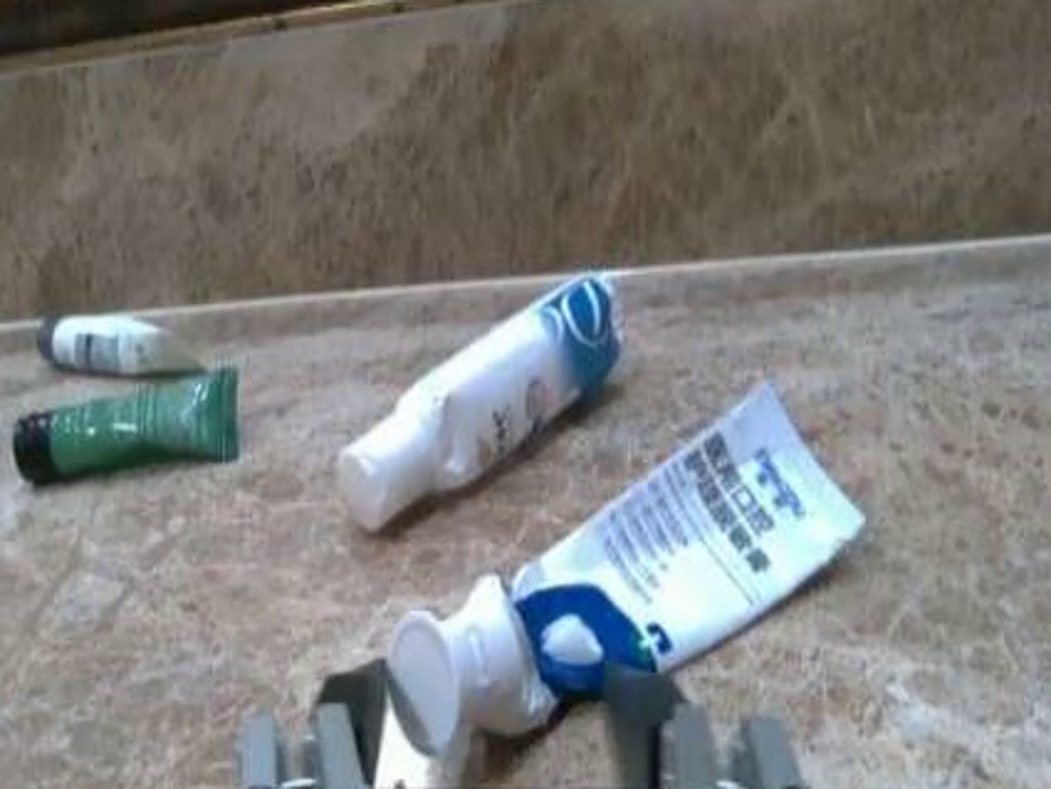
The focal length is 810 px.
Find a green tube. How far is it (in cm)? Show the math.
Position in the image: (179, 421)
Opposite edges: (14, 441), (235, 413)
Span in the image = sqrt((235 - 14)**2 + (441 - 413)**2) = 223 px
Real span ~ 9.9 cm
Depth = focal length * real span / span in the image = 810 * 9.9 / 223 = 36.0 cm
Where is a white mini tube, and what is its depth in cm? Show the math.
Position in the image: (476, 409)
Opposite edges: (346, 503), (614, 308)
Span in the image = sqrt((614 - 346)**2 + (503 - 308)**2) = 331 px
Real span ~ 13.5 cm
Depth = focal length * real span / span in the image = 810 * 13.5 / 331 = 33.0 cm
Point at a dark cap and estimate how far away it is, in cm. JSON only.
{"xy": [30, 441], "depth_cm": 36.4}
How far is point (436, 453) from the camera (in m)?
0.310
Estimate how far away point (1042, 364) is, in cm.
34.7
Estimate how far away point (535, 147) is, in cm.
47.0
